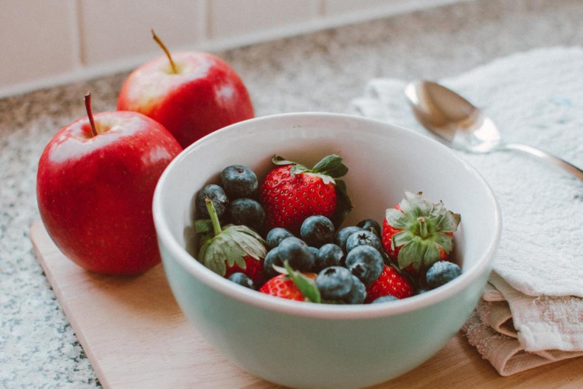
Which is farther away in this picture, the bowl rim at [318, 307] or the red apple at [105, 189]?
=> the red apple
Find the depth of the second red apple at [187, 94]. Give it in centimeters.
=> 49.4 cm
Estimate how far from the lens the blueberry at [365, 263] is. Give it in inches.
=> 15.4 in
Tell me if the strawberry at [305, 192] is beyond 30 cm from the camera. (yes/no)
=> yes
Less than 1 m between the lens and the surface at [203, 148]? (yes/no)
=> yes
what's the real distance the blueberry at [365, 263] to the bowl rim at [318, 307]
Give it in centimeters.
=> 4.5 cm
